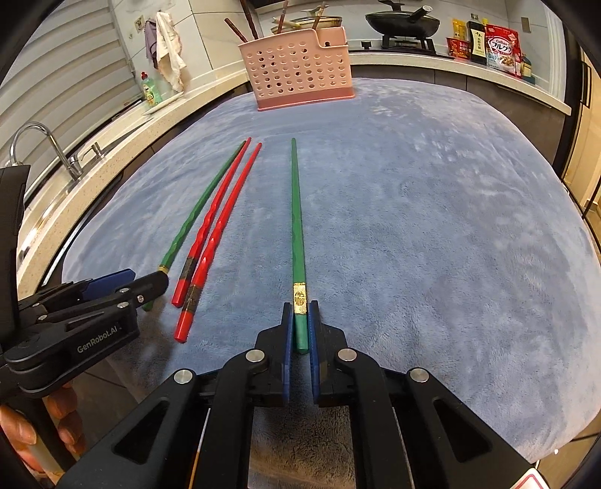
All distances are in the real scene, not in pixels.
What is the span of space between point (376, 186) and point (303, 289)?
10.8 cm

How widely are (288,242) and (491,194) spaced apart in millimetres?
184

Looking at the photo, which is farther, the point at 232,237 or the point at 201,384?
the point at 232,237

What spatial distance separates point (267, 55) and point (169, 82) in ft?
2.631

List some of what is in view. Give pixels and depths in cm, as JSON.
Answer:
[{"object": "pink basket", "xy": [296, 71], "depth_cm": 31.1}, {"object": "blue-covered desk", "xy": [431, 233], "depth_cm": 14.2}]

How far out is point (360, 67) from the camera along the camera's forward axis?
57.1 centimetres

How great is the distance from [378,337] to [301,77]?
0.406 metres

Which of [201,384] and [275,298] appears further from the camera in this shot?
[275,298]

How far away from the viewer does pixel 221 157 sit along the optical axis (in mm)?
271

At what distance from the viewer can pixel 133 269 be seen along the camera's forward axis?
17.9cm

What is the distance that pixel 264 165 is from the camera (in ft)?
0.768

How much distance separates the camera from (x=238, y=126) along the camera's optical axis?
339mm

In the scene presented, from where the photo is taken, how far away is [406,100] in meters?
0.311

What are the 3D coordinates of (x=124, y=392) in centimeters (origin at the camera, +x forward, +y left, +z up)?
(10.7, 12.7, -10.0)

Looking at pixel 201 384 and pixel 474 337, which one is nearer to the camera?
pixel 201 384

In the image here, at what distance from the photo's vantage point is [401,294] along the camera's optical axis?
0.399ft

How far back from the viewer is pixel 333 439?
82 millimetres

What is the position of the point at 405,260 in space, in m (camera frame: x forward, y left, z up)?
(0.134, -0.064, -0.005)
